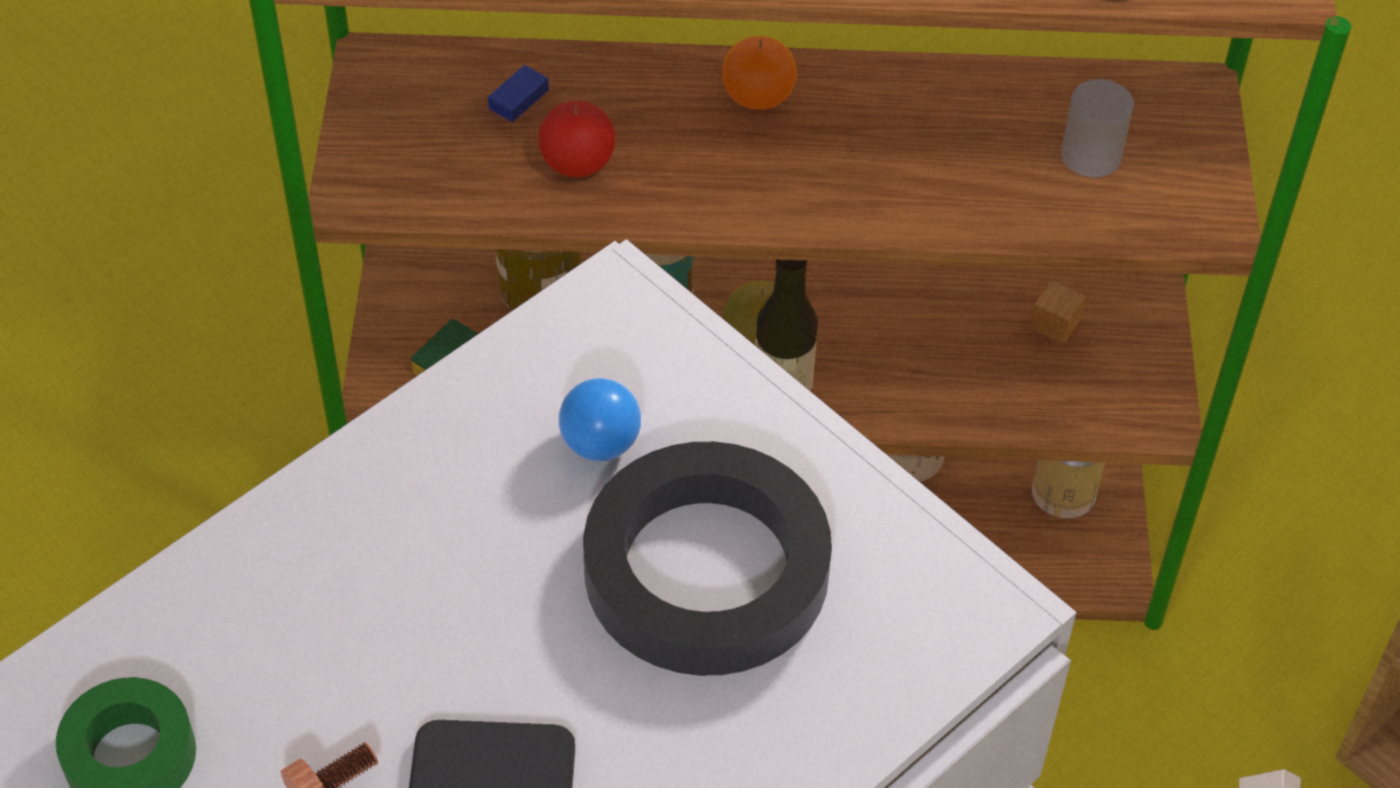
In this picture, how far from the camera is the bolt @ [331, 772] in centimetres?
Around 102.5 centimetres.

The ball @ [599, 419] and the point at [1246, 695]: which is further from the camera?
The point at [1246, 695].

What's the distance from my viewpoint to the point at [765, 565] in centimetres?
Around 111.6 centimetres.

Quick one: depth of the point at [395, 376] in centimetres?
Around 246.3 centimetres.

Check which of the point at [693, 668] and the point at [74, 303] is farther from the camera.
The point at [74, 303].

For this image, determine the depth of the point at [624, 742]. Answer in centimetres.
Around 105.8 centimetres.

Check whether the distance from the camera to the point at [593, 313] is below 60 centimetres. (yes/no)
No.

